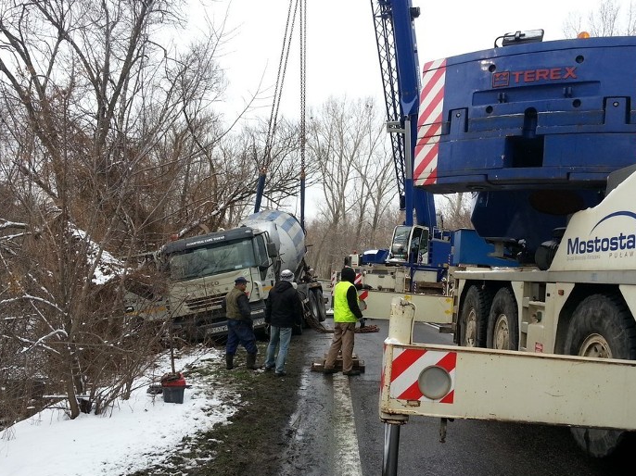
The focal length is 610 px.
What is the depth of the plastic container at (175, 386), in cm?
678.9
